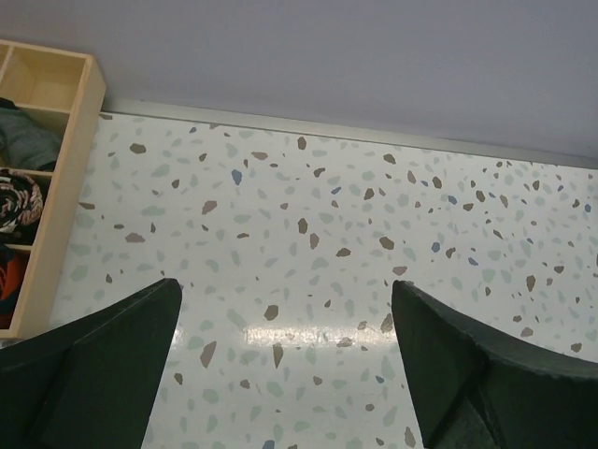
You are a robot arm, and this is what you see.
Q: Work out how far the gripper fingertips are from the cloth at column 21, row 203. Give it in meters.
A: 0.321 m.
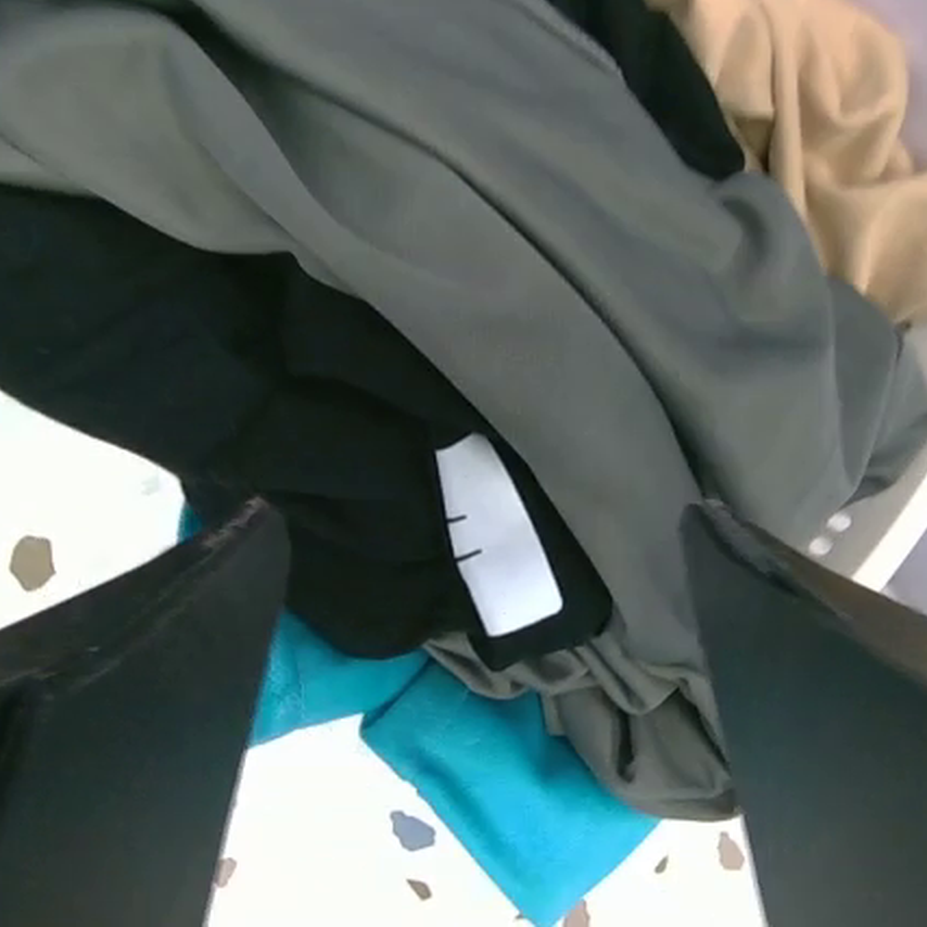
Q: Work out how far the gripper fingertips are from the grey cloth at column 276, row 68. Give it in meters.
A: 0.112 m.
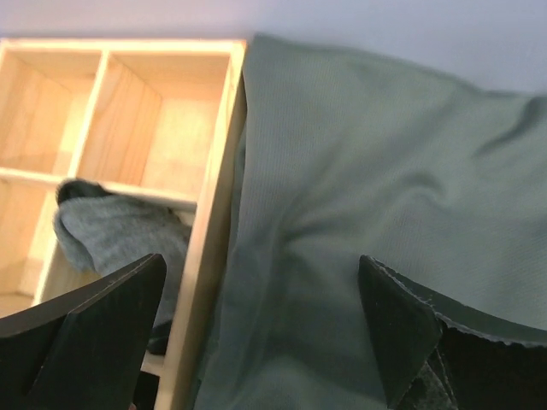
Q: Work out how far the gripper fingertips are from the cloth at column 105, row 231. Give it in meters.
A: 0.074 m.
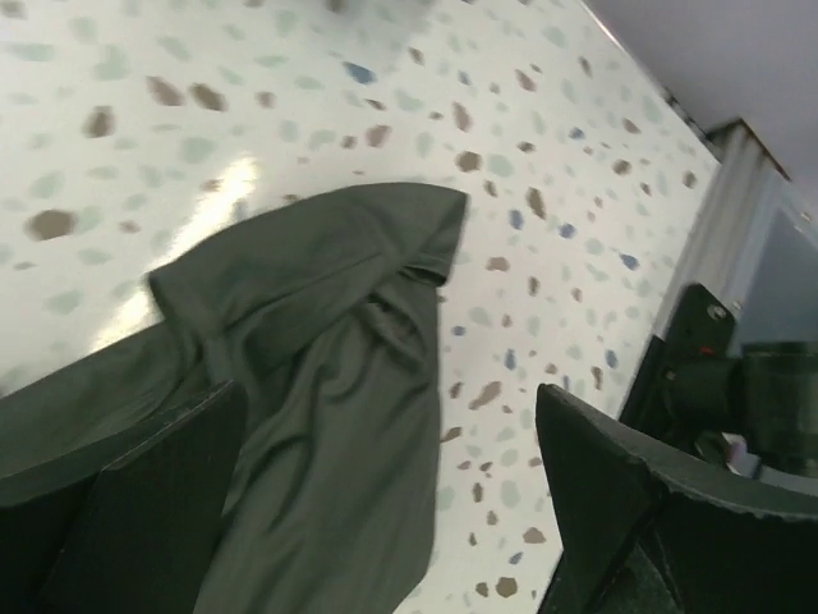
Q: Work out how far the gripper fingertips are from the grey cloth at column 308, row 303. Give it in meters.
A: 0.159 m.
